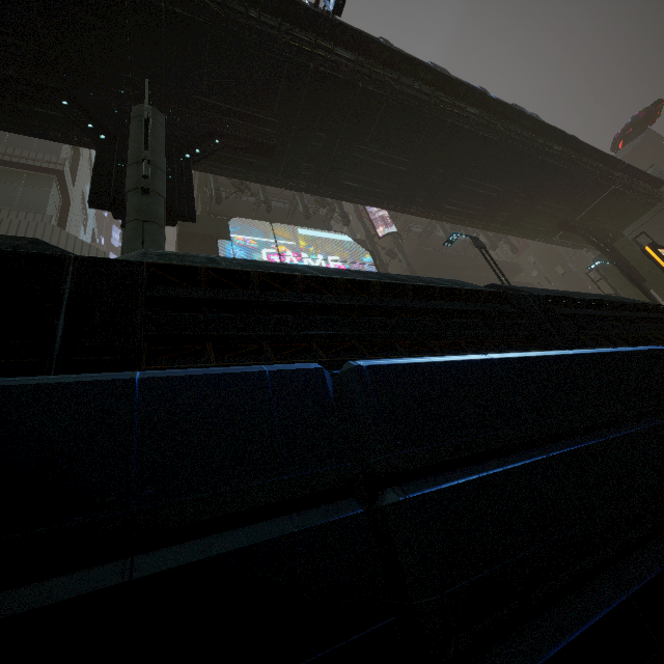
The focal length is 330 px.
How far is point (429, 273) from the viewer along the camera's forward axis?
85.8ft

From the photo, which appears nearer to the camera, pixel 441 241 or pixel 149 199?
pixel 149 199

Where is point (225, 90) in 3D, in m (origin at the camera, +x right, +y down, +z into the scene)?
(-3.34, -7.58, 10.43)

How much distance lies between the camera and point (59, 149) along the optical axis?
78.4 ft

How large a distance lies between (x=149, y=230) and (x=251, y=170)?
7.77 metres

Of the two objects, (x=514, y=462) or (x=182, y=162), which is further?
(x=182, y=162)

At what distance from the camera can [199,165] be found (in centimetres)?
1213

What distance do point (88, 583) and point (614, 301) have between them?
30.3 ft

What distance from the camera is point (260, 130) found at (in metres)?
11.7

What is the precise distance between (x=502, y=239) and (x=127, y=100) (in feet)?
97.2

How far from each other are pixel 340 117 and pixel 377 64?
196 cm

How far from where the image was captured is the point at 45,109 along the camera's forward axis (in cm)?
966

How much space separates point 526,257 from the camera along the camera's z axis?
121ft

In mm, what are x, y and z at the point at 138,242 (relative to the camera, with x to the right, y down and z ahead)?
(-3554, -1648, 6098)

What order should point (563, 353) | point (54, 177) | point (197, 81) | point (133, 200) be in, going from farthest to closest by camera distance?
point (54, 177) > point (197, 81) > point (133, 200) > point (563, 353)

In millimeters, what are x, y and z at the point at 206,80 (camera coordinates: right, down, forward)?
(-3798, -7643, 10086)

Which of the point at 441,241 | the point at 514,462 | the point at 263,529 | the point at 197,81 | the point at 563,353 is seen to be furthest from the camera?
the point at 441,241

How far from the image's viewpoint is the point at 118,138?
8500mm

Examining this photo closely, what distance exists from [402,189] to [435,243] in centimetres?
1491

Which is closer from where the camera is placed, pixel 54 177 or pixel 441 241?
pixel 54 177

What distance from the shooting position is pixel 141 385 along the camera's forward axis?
6.05 feet

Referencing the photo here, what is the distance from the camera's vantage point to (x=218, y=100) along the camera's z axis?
10594 mm

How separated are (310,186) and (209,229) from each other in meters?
6.95
